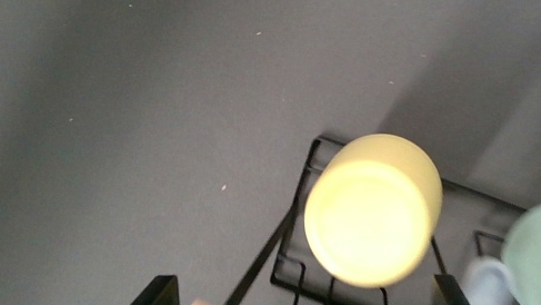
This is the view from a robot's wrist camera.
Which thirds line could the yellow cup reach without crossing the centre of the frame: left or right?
right

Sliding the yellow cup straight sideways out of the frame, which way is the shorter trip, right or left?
right

